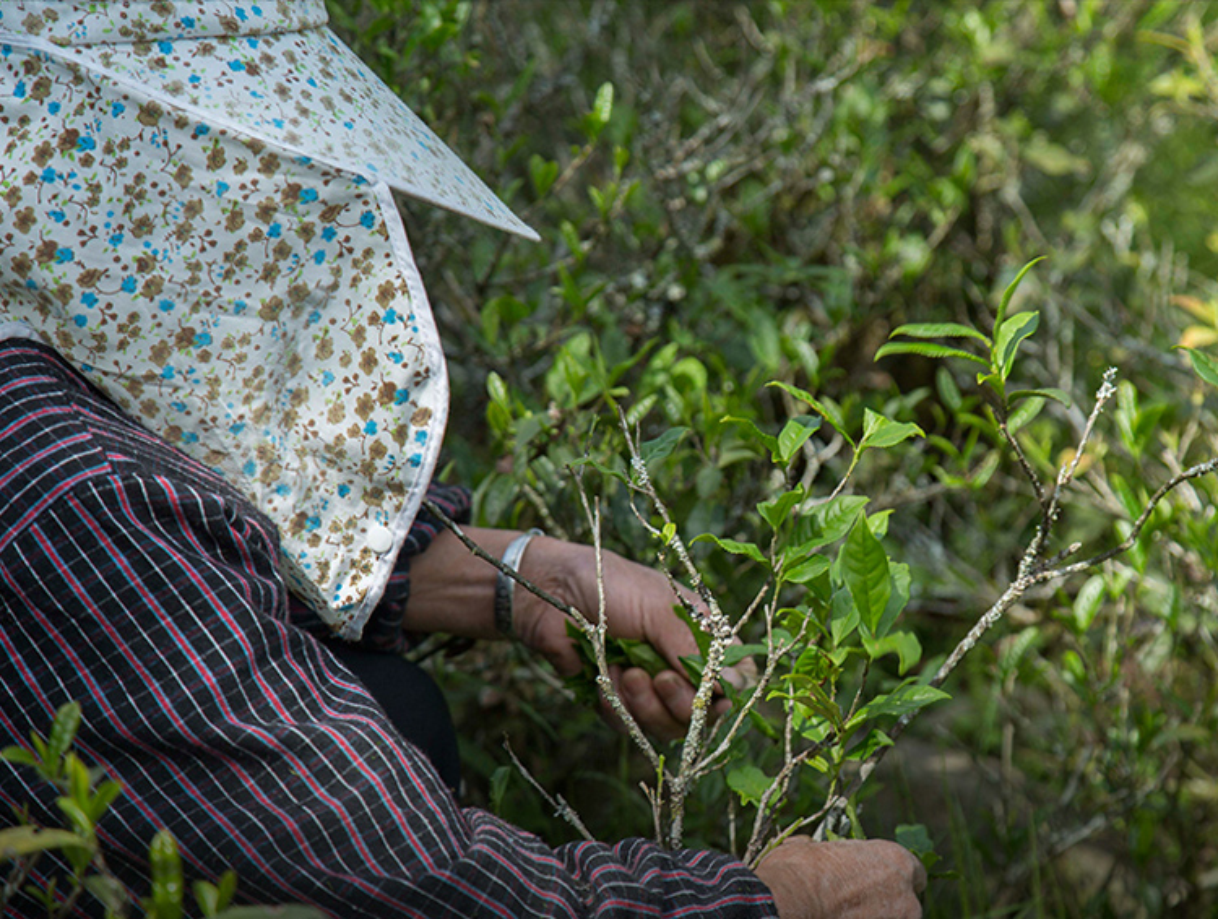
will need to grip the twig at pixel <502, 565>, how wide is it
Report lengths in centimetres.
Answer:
0.5 centimetres
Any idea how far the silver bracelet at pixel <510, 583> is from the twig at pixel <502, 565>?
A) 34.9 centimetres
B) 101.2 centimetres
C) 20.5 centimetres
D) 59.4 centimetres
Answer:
C
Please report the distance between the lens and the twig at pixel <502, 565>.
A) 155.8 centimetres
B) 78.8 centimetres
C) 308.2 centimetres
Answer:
B
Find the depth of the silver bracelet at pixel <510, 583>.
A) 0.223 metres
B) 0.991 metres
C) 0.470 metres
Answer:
B
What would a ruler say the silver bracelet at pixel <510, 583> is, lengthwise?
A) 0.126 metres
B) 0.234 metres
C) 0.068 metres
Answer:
C
